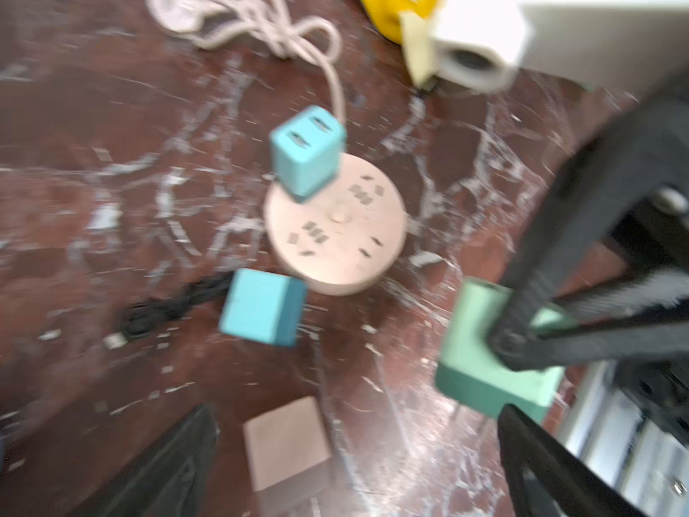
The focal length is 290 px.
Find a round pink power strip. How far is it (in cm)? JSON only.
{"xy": [336, 238], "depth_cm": 20.5}
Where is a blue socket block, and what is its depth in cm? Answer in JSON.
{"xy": [310, 139], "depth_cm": 17.4}
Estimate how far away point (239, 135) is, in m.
0.253
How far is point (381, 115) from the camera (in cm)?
28.9
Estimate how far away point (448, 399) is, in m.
0.211
